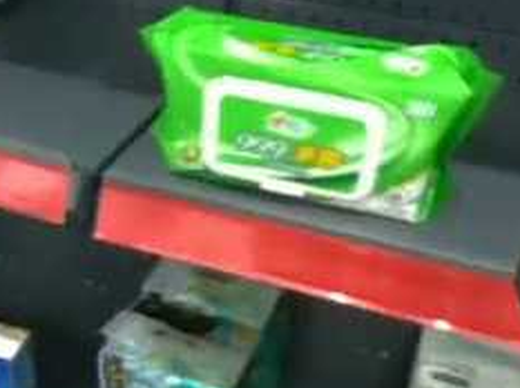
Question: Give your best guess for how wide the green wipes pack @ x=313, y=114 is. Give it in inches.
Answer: Probably around 4.1 in.

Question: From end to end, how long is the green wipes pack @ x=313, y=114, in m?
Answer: Roughly 0.186 m.

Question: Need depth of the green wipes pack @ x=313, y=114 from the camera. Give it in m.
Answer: It's 0.448 m away.

